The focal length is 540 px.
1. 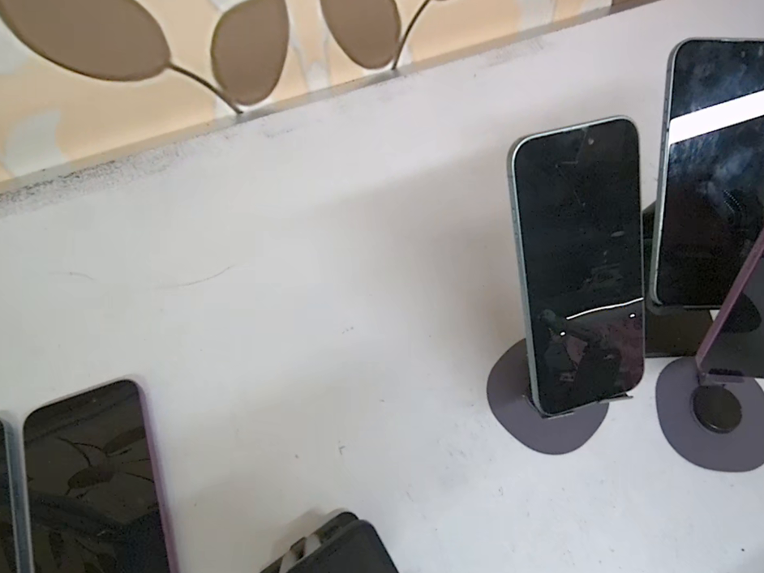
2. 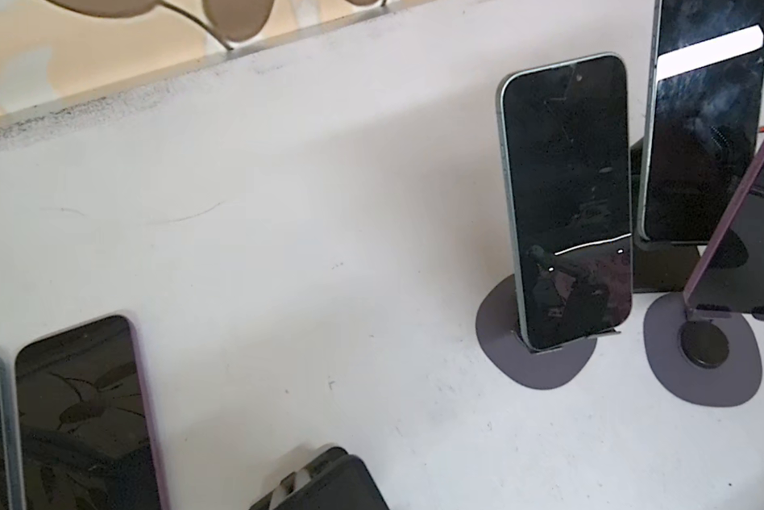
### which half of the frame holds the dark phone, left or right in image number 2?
Right

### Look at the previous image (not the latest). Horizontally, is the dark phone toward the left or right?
Right

